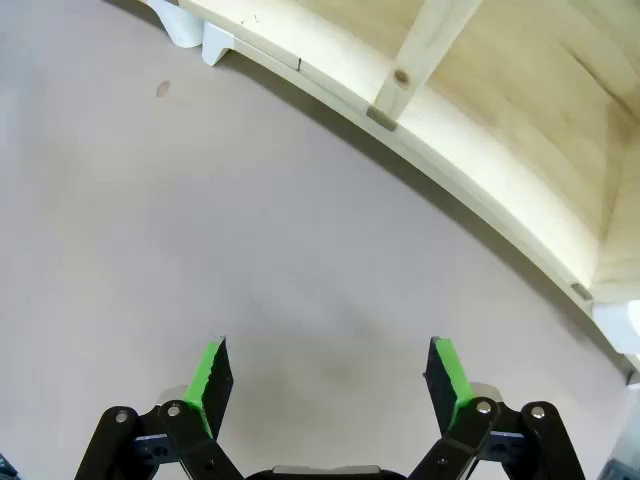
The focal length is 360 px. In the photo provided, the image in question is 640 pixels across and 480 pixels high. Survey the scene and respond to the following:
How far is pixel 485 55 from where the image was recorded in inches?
8.91

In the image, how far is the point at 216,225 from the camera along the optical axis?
252 millimetres

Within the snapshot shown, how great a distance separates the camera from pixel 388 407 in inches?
9.72

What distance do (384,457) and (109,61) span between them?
41.0 cm

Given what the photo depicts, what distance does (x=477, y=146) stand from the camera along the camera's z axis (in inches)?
8.26

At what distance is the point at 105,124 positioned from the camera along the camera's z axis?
0.252 meters

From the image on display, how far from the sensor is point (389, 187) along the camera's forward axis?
273mm

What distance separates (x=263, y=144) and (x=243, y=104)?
40mm

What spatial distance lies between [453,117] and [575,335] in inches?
9.39

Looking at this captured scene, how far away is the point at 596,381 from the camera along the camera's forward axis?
27.3 centimetres

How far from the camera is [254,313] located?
246 millimetres

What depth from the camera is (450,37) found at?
135 mm

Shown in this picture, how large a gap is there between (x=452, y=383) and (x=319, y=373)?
0.154 meters

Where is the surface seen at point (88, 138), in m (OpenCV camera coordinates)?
(-0.193, -0.091, 0.248)

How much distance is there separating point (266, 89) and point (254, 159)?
0.209 ft

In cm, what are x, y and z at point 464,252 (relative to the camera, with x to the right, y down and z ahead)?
(11.5, 0.4, 27.3)

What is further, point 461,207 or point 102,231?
point 461,207

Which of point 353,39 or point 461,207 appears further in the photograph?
point 461,207

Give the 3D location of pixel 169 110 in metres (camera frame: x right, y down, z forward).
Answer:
(-0.122, -0.111, 0.261)

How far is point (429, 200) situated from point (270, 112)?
144 mm

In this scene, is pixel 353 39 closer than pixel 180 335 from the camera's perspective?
Yes
